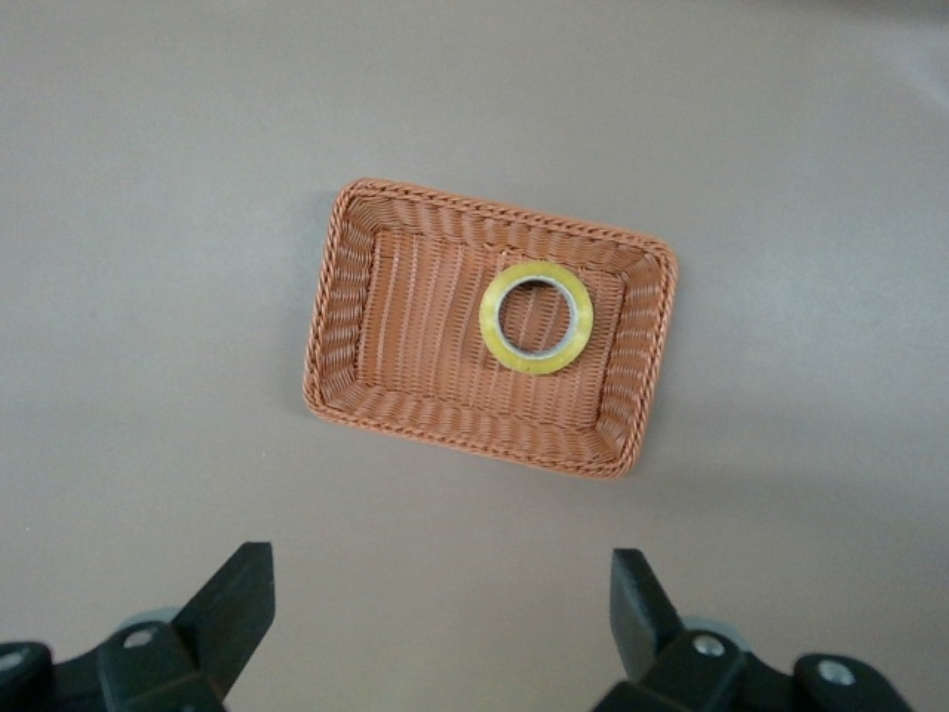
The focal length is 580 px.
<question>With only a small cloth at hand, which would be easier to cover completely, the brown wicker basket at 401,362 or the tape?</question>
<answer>the tape</answer>
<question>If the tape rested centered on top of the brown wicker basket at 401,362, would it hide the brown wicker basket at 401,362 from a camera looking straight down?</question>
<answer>no</answer>
